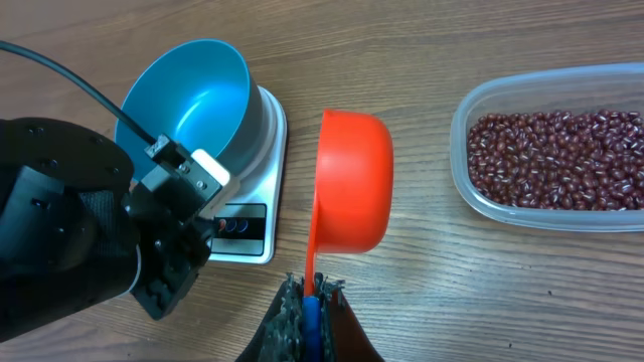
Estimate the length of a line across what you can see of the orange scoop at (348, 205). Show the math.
Real size ≈ 2.5 cm
Endpoints: (314, 202), (389, 210)
Apparent size = √((389 − 314)² + (210 − 202)²) = 75 px
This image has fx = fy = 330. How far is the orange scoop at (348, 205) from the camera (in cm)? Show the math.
Distance = focal length × real size / apparent size = 330 × 2.5 / 75 = 11.0 cm
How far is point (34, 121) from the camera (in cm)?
16.0
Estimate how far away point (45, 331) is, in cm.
42.4
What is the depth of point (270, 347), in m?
0.059
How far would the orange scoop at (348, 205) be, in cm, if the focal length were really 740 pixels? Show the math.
Distance = focal length × real size / apparent size = 740 × 2.5 / 75 = 24.7 cm
